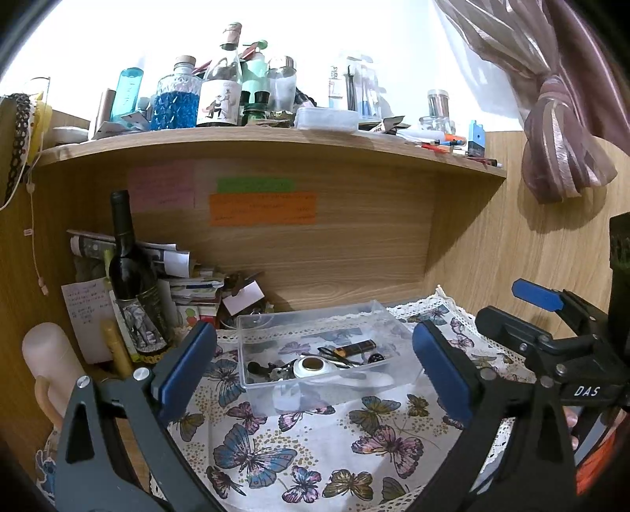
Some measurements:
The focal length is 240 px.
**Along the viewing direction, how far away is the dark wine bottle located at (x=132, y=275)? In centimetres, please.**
24.1 cm

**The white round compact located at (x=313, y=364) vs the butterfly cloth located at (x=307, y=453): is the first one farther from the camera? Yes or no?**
yes

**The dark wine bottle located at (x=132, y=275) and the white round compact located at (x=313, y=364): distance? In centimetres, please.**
27.7 cm

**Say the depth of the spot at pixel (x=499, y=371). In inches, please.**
11.8 in

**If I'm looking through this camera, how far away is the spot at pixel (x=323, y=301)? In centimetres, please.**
55.1 cm

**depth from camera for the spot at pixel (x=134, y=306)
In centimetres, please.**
24.1 cm

